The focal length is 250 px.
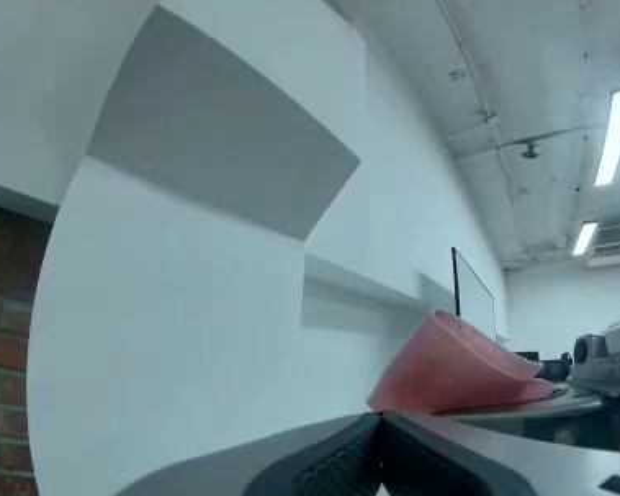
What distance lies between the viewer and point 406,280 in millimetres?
885

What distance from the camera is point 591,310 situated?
2974 mm

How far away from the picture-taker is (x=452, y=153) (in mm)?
2183

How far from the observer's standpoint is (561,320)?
3.387m

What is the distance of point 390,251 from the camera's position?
33.44 inches

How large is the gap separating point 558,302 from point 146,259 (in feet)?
21.569

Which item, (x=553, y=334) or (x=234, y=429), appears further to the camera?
(x=553, y=334)

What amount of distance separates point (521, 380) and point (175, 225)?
1.403 feet

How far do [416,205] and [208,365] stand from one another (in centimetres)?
112.8

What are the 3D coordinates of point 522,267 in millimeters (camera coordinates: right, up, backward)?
(4938, -275, -4440)

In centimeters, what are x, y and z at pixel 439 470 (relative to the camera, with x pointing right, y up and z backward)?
(3.8, -7.1, -5.2)

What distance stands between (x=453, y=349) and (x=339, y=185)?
1.374 feet

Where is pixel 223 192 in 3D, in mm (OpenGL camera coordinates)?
(-141, 91, -410)

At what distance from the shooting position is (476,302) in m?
1.147

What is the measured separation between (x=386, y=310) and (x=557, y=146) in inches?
118.42

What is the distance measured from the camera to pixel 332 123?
430mm

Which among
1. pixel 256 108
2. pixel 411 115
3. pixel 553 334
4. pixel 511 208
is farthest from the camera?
pixel 553 334

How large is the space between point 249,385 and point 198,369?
87mm

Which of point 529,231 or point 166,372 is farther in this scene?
point 529,231

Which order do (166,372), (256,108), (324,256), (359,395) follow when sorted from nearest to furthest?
(166,372) < (256,108) < (324,256) < (359,395)

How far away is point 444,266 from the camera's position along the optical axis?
1284mm

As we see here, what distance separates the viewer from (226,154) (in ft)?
1.251
